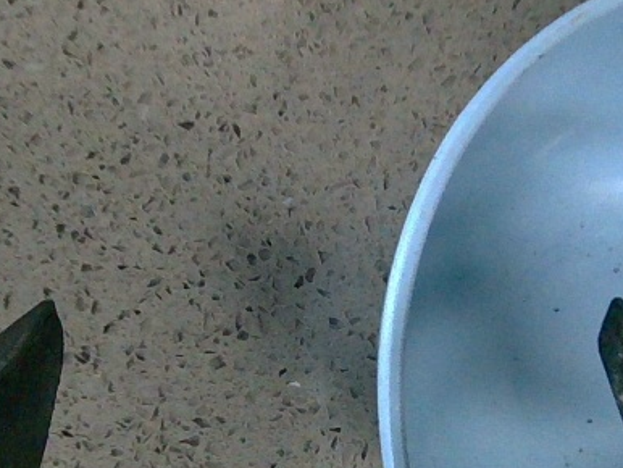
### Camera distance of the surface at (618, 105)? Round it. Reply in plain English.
Seen from the camera, the surface at (618, 105) lies at a depth of 13 cm.

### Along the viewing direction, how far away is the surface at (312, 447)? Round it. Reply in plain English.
The surface at (312, 447) lies at roughly 14 cm from the camera.

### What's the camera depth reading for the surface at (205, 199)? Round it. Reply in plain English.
From the look of it, the surface at (205, 199) is 14 cm from the camera.

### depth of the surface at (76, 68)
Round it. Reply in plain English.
In camera coordinates, the surface at (76, 68) has a depth of 14 cm.

